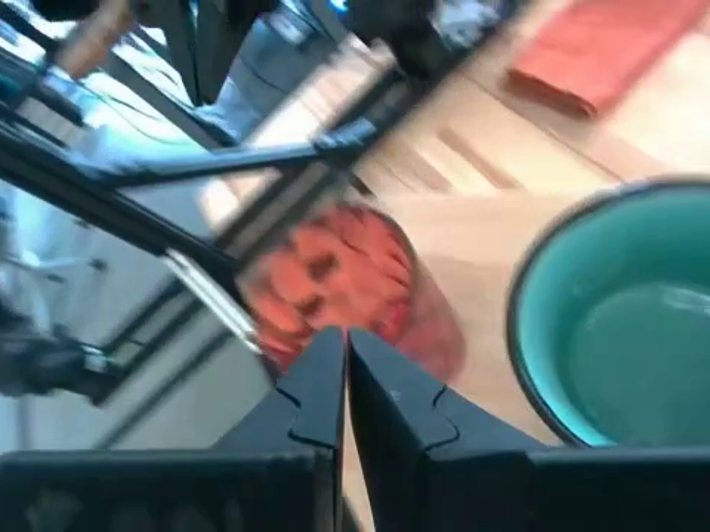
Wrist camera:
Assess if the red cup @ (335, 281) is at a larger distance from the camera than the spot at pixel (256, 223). No
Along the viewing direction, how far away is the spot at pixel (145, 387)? Roughly 178.5 centimetres
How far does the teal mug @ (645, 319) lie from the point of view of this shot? Roughly 25.4 centimetres
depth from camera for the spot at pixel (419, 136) Roughly 57.6 centimetres
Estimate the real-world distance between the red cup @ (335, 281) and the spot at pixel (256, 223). Roughly 41.5 centimetres
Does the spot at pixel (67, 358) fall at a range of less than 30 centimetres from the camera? No
